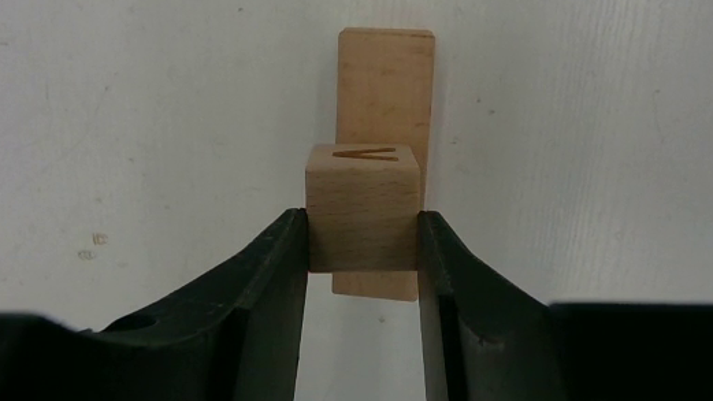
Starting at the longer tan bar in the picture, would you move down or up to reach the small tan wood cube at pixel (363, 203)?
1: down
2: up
1
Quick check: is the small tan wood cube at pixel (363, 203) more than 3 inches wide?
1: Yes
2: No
2
